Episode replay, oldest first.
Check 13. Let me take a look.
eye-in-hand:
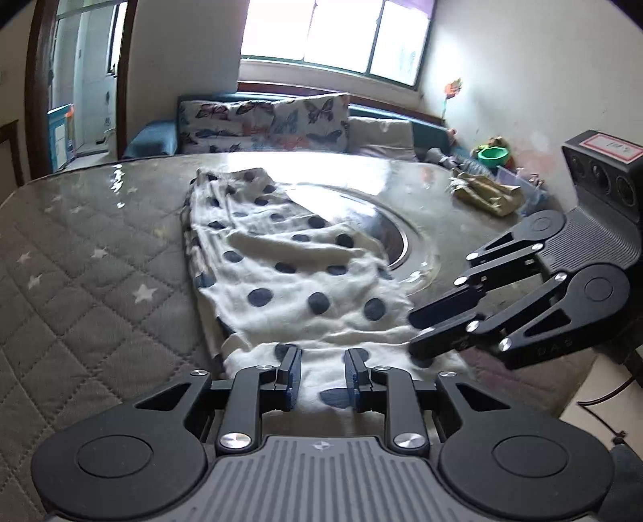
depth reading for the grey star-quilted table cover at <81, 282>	0.23 meters
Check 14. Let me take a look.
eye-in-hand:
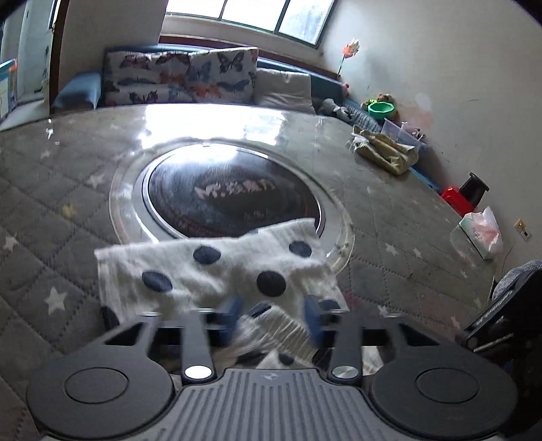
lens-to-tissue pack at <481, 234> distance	0.47 meters
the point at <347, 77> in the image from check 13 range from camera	2.40 meters
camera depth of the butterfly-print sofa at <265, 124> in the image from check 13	1.70 meters
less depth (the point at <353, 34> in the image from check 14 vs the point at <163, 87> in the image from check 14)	The point at <163, 87> in the image from check 14
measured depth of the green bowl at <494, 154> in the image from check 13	2.04 meters
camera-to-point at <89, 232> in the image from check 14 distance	0.20 meters
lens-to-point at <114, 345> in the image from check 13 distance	0.19 meters
